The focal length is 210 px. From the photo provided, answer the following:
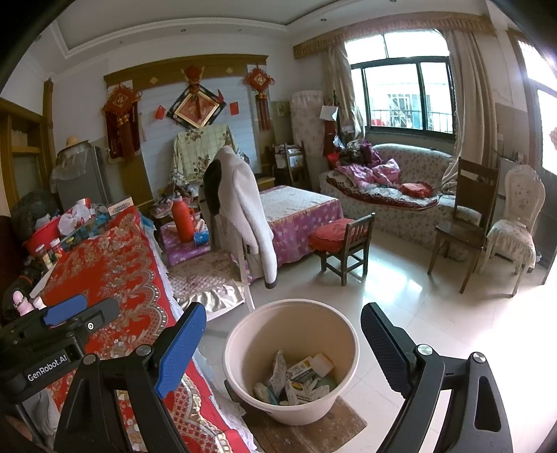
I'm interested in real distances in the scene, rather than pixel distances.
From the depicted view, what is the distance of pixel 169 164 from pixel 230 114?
1152mm

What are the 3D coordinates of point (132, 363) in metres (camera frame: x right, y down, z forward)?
(-0.064, 0.050, 0.067)

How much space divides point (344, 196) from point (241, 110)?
2023 mm

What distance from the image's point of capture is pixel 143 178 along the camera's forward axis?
7.560ft

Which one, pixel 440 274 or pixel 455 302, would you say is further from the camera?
pixel 440 274

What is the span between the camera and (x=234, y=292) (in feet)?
3.147

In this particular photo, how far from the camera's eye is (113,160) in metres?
1.937

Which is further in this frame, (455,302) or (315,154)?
(315,154)

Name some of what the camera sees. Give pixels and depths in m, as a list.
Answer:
- red patterned cloth [115,264]: 0.648 m
- cream plastic bucket [251,328]: 0.467 m

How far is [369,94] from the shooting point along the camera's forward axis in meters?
2.541

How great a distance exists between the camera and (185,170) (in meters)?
2.545

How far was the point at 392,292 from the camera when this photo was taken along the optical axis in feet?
4.530

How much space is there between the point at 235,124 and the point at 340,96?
5.539ft

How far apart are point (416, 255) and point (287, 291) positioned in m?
1.233

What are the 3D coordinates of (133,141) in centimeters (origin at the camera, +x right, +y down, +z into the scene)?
(-184.9, -135.0, 200.9)

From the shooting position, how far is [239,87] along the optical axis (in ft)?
8.392

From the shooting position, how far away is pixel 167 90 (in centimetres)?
200.9

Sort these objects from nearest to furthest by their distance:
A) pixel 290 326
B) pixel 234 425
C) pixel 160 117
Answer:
pixel 234 425, pixel 290 326, pixel 160 117
